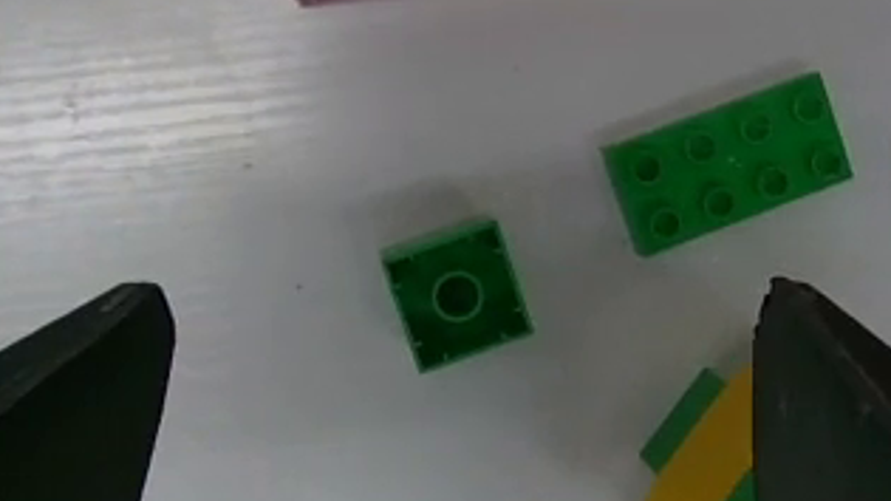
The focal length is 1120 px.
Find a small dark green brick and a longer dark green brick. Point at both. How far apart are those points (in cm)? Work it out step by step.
Small dark green brick: pixel (459, 292), depth ≈ 28.9 cm
Longer dark green brick: pixel (728, 159), depth ≈ 30.2 cm
Offset in the image plane ≈ 8.1 cm
Depth offset = 30.2 - 28.9 = 1.3 cm
Total distance = sqrt(offset in the image plane^2 + depth offset^2) = sqrt(8.1^2 + 1.3^2) = 8.2 cm
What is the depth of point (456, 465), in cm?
31.0
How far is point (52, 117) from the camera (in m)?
0.293
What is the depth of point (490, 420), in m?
0.310
